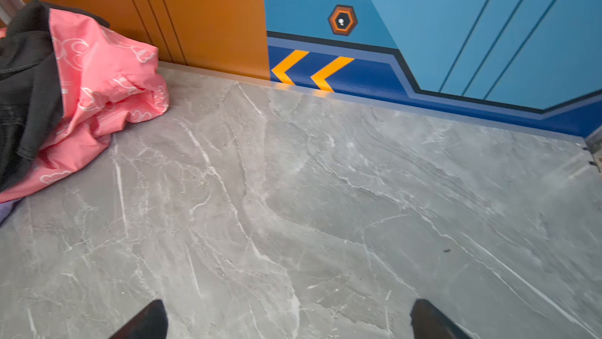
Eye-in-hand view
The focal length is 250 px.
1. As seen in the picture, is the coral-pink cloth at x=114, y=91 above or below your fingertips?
In the picture, the coral-pink cloth at x=114, y=91 is above the fingertips.
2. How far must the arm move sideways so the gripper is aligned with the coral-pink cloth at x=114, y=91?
Maybe 24 centimetres left.
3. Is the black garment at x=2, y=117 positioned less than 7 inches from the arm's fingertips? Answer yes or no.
No
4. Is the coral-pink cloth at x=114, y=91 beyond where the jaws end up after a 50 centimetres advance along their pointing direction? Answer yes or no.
No
